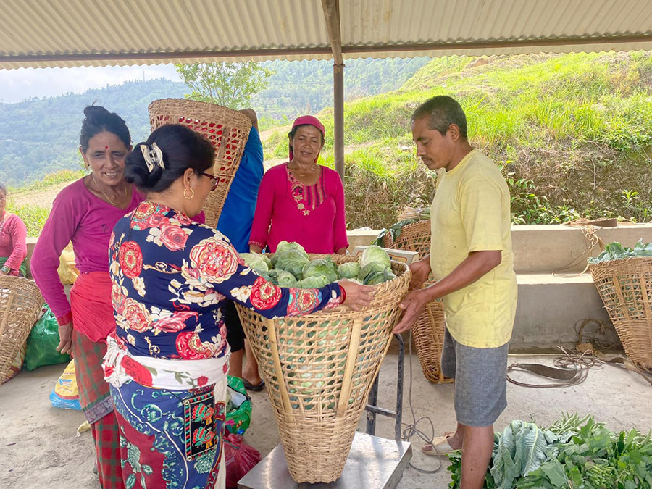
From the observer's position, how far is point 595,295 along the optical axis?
4.23 metres

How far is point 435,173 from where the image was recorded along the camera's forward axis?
6.54 m

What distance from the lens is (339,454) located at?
2.01 m

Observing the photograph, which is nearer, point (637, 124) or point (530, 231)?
point (530, 231)

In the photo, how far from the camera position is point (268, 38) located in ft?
12.6

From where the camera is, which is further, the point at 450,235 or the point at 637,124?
the point at 637,124

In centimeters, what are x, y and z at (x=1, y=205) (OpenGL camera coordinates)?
(-307, 37, -441)

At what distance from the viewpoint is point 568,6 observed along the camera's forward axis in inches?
132

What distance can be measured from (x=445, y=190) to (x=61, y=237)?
5.53 feet

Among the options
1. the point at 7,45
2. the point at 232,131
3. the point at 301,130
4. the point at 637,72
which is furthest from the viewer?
the point at 637,72

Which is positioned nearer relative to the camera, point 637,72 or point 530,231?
point 530,231

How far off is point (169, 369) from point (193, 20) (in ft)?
9.83

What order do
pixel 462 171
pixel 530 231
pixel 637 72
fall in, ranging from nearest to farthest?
1. pixel 462 171
2. pixel 530 231
3. pixel 637 72

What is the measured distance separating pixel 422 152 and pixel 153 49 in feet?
10.0

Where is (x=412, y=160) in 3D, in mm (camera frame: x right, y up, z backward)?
(1295, 1257, -6969)

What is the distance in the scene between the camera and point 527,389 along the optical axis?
3.46m

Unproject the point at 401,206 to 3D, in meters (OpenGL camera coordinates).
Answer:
(1.04, 0.53, -6.38)

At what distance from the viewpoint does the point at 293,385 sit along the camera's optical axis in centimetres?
176

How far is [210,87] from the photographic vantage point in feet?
29.6

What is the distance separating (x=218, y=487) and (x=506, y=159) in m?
6.20

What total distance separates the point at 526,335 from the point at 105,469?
355 centimetres

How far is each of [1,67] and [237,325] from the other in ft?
11.1

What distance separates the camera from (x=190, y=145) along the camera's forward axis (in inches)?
58.3
